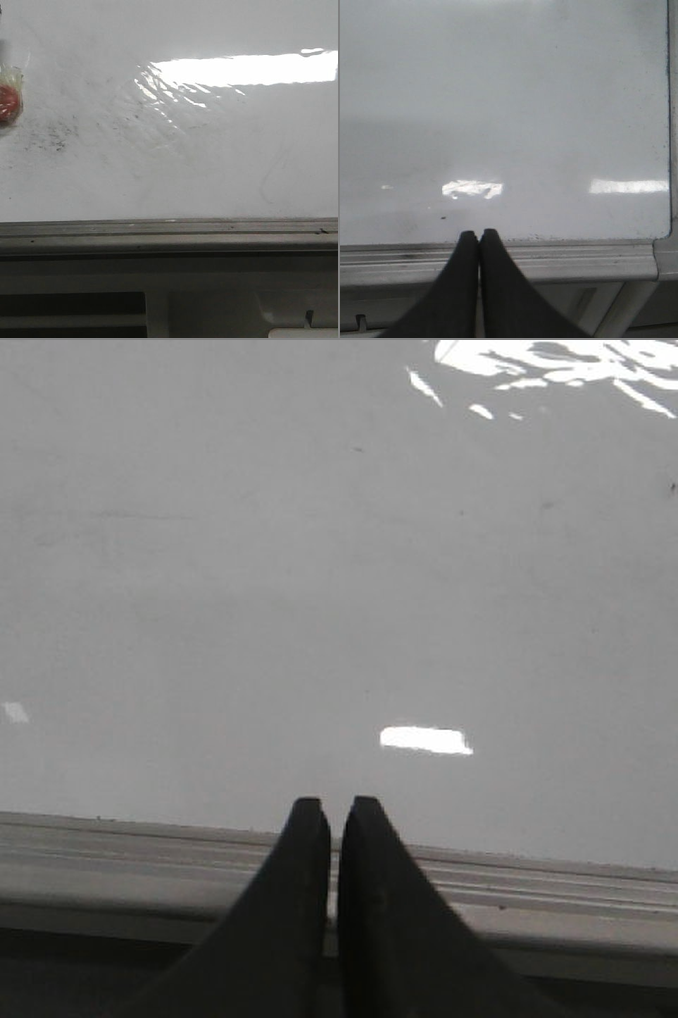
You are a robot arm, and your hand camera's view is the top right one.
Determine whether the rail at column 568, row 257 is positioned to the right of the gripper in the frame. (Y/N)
Y

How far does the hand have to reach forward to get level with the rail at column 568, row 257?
44 millimeters

